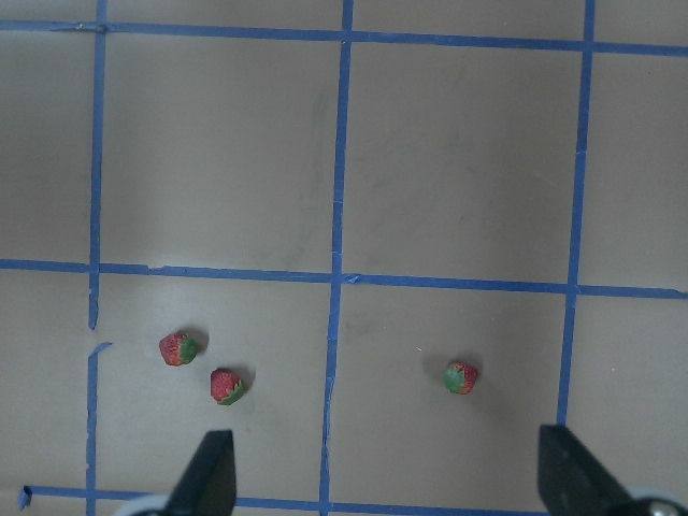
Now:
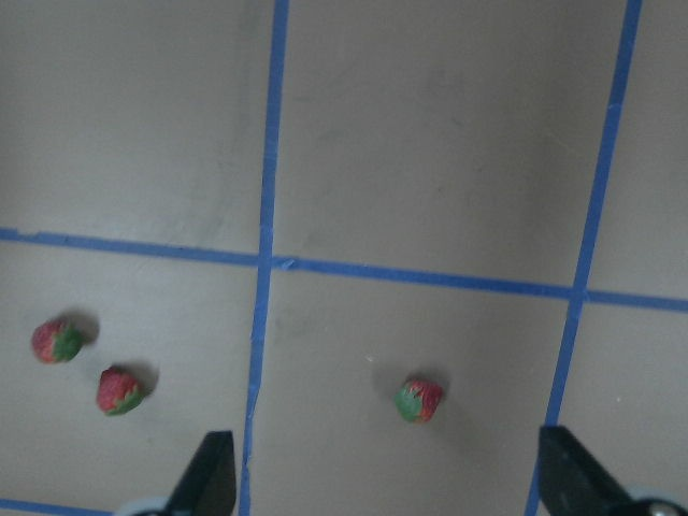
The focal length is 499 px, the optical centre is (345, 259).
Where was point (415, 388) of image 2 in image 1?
[457, 366]
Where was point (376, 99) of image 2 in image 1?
[413, 156]
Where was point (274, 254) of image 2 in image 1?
[343, 272]
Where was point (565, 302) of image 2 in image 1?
[563, 296]
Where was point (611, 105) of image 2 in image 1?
[578, 151]
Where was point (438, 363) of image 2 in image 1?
[471, 350]
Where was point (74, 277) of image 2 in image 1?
[191, 299]
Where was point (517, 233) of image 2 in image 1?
[522, 246]
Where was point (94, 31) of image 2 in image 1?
[211, 121]
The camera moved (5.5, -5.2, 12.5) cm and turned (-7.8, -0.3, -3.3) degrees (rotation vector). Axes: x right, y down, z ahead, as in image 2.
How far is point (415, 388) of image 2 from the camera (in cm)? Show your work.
In image 1: (457, 366)
Lens distortion: small
With the camera's turn undone = (457, 366) rotated by (7.8, 0.3, 3.3) degrees = (453, 303)
Shift in y = 303 - 388 = -85 px
Pixels from centre = 303 - 259 = 44 px
Depth = (focal length * move down - pixels from centre * move ahead) / shift = (499 * (-5.2) - 44 * 12.5) / (-85) = (-2594.8 - 550) / (-85) = -3144.8 / (-85) = 37.0 cm
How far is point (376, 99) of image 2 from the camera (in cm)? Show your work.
In image 1: (413, 156)
Lens distortion: small
With the camera's turn undone = (413, 156) rotated by (7.8, 0.3, 3.3) degrees = (426, 87)
Shift in x = 426 - 376 = 50 px
Pixels from centre = 426 - 345 = 81 px
Depth = (focal length * move right - pixels from centre * move ahead) / shift = (499 * 5.5 - 81 * 12.5) / 50 = (2744.5 - 1012.5) / 50 = 1732 / 50 = 34.6 cm
